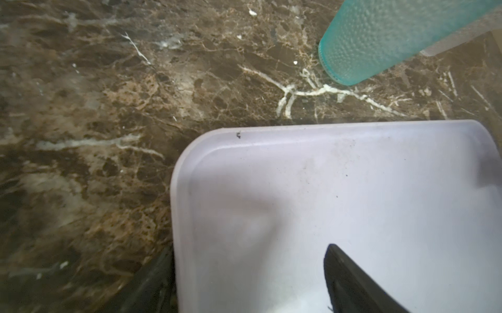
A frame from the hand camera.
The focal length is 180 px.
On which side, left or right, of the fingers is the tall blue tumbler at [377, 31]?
Right

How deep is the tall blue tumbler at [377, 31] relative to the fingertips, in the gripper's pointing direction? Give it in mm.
Around 87mm

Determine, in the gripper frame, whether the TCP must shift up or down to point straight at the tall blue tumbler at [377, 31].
Up

